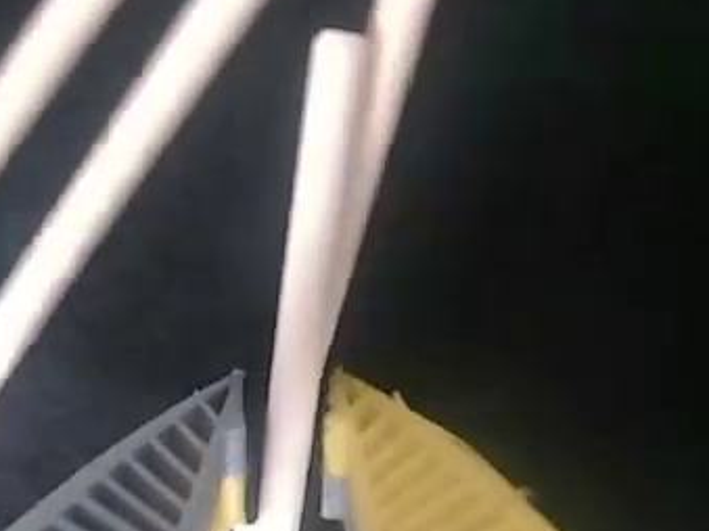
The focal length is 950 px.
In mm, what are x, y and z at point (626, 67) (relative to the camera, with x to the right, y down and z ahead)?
(31, -22, 109)

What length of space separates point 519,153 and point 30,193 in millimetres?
60

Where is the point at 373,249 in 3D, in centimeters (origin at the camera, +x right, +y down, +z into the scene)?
(0.2, -0.2, 11.7)

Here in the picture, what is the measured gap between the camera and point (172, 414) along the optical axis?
11.4 centimetres

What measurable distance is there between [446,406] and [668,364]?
2.9cm

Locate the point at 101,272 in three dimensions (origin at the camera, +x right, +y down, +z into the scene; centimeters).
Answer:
(-3.2, 0.1, 12.0)

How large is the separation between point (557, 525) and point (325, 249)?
5.0cm

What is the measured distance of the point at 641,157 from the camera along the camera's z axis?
112 mm

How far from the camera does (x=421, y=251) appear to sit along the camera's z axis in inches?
4.61

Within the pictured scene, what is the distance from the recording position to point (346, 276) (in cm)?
11.9

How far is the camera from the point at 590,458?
126 millimetres

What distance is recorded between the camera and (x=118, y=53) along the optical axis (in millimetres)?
111

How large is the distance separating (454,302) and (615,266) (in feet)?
0.066

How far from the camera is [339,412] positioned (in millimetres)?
117

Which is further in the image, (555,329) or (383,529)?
(555,329)

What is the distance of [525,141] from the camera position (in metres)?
0.112

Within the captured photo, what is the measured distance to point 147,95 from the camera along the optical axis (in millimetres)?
112

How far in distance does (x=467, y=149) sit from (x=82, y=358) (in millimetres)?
57

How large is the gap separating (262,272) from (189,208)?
0.012 m
